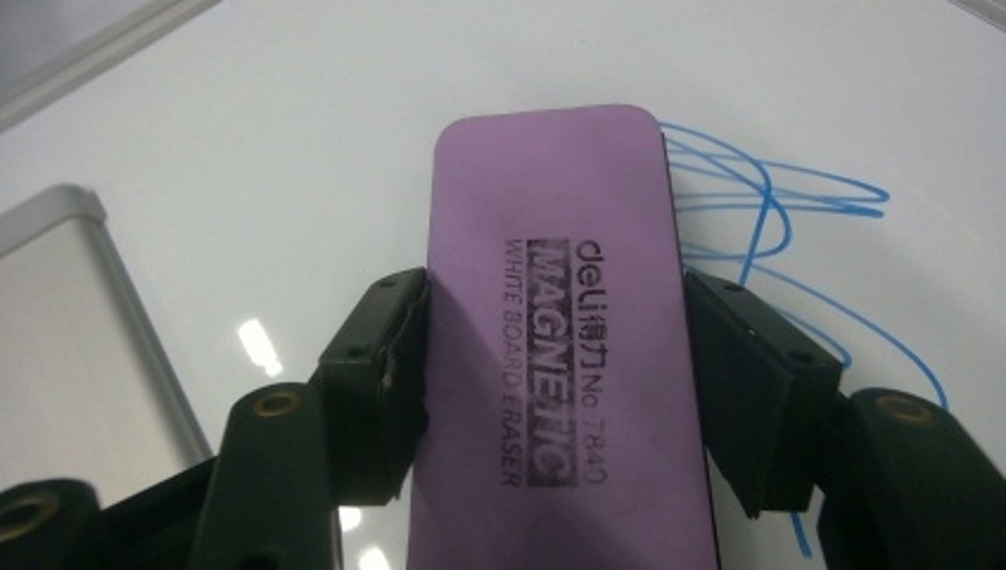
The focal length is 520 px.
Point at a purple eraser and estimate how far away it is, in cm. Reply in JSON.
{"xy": [561, 483], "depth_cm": 7.9}
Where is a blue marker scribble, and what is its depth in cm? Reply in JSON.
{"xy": [734, 186], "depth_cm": 13.5}
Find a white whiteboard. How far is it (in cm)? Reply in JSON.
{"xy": [250, 138], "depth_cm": 16.4}
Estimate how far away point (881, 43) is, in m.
0.145
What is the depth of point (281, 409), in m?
0.063
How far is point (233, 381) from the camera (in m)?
0.134
